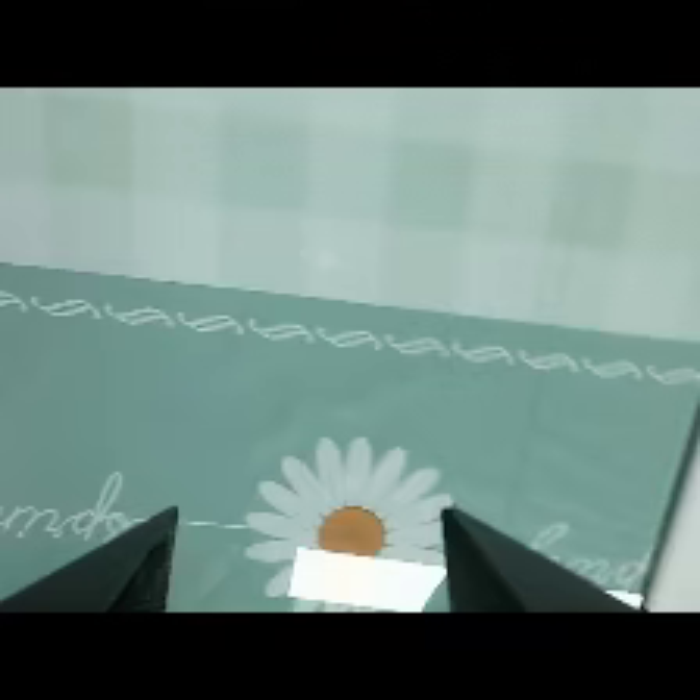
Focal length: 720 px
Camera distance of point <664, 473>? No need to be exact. Its depth is about 42 cm.
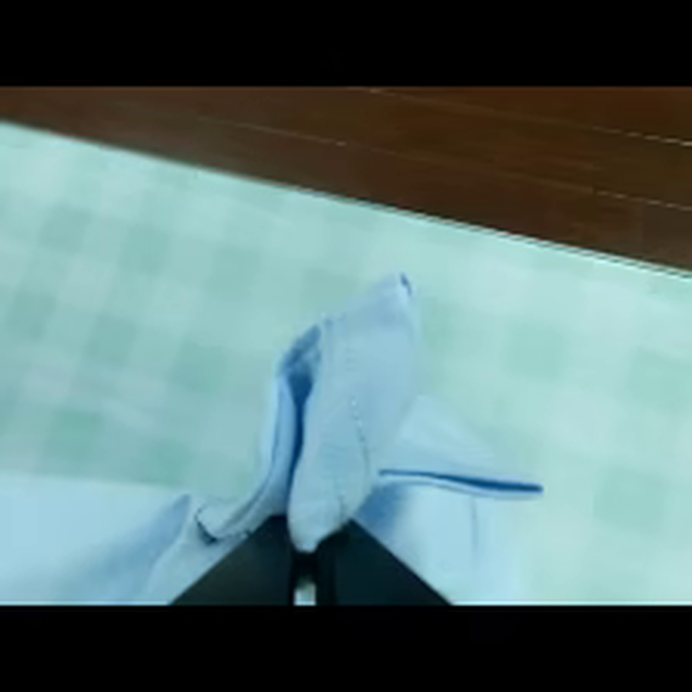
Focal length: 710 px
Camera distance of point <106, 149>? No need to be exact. Its depth is about 62 cm.
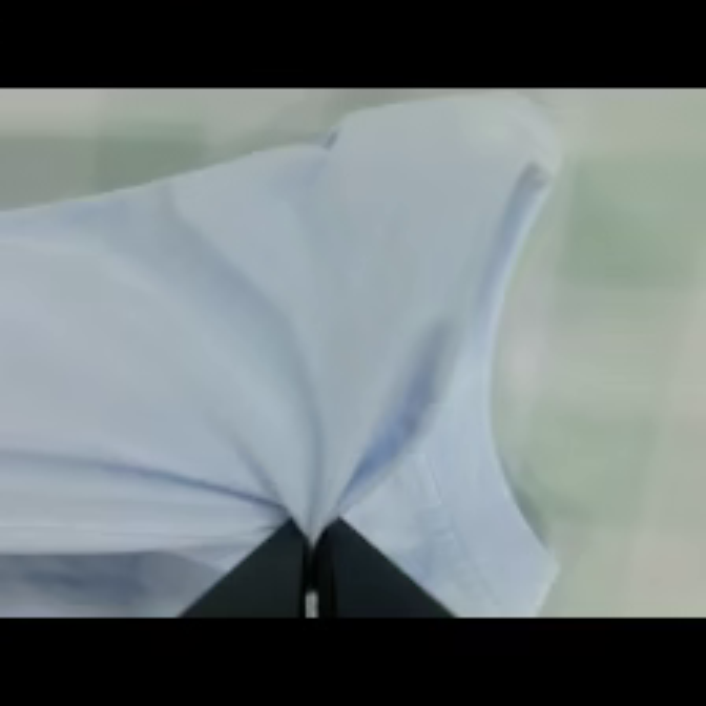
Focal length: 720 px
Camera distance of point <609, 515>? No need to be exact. Its depth is about 25 cm.
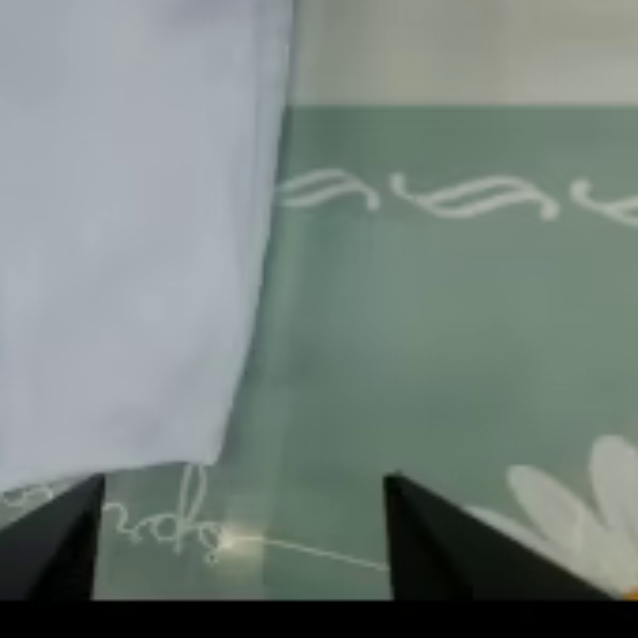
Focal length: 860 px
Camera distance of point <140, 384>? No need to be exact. Its depth is about 26 cm.
